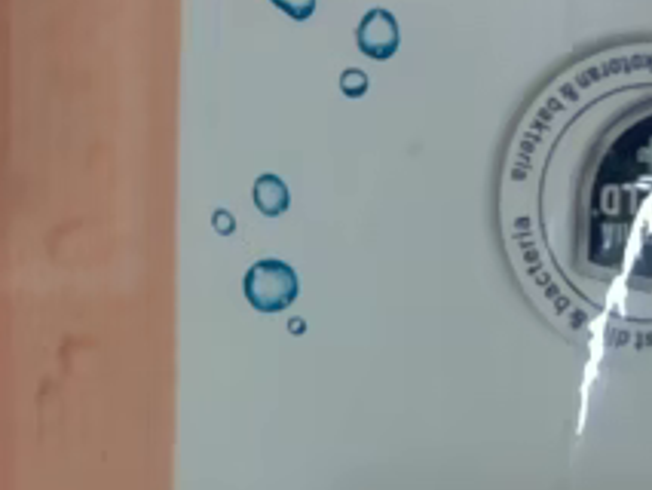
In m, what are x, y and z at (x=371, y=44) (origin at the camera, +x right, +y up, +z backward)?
(0.003, 0.014, -0.067)

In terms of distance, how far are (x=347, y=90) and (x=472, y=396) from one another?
2.3cm

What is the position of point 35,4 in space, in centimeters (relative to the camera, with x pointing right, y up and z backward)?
(-2.0, 1.6, -6.5)

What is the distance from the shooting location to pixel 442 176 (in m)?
0.068

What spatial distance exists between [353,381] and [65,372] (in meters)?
0.020

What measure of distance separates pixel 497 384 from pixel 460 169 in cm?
1.5

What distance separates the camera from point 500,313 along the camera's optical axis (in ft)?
0.226

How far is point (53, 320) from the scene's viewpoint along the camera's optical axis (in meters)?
0.067

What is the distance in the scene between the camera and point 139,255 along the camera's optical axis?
6.7cm

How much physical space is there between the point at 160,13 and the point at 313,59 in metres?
0.011

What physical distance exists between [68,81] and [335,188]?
0.064 feet

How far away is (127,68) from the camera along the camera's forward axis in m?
0.066

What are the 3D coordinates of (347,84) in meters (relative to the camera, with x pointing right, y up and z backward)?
(0.001, 0.011, -0.067)

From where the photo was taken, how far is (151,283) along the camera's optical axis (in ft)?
0.220

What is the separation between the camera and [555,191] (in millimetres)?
68

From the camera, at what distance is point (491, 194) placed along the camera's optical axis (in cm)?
6.8

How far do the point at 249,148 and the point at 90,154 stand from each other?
0.011 meters

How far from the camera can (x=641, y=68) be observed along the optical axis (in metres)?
0.068
